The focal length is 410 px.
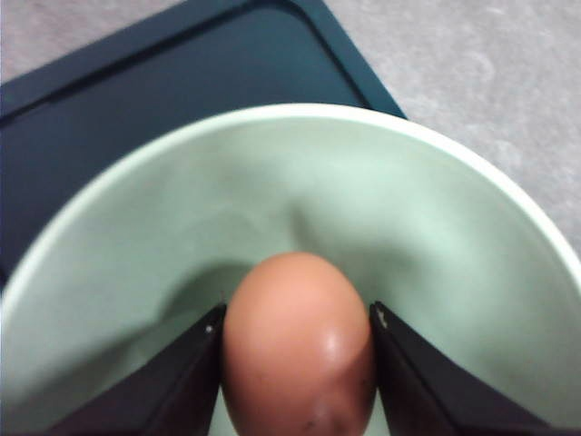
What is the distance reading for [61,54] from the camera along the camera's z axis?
0.536 feet

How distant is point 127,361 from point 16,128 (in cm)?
9.7

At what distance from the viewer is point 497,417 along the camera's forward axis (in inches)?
2.80

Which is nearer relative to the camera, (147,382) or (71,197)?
(147,382)

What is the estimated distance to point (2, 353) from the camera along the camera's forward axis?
8.5 cm

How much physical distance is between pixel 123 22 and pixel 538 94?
0.179 metres

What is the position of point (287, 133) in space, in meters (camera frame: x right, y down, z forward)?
(-0.004, -0.022, 0.107)

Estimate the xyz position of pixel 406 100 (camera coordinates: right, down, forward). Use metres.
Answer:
(0.044, -0.049, 0.174)

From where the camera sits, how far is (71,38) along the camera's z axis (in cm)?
16.5

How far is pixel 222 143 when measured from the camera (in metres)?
0.104

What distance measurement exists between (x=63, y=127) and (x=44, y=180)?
0.83 inches

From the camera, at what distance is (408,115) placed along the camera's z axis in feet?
0.567

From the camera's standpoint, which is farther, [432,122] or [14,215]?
[432,122]

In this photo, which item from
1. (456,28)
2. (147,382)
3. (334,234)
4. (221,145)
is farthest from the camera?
(456,28)

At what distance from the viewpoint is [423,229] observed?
4.79 inches

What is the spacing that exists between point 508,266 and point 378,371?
0.144 ft

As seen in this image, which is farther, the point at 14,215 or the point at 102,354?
the point at 14,215

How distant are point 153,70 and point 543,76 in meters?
0.167

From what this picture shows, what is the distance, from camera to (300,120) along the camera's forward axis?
0.103m

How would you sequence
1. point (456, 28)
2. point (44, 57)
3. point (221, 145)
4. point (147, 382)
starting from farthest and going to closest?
point (456, 28) > point (44, 57) > point (221, 145) > point (147, 382)

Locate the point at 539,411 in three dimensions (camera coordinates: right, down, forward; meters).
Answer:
(0.059, 0.048, 0.103)

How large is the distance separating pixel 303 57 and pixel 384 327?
0.117 meters

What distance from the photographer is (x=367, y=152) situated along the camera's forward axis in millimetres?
111
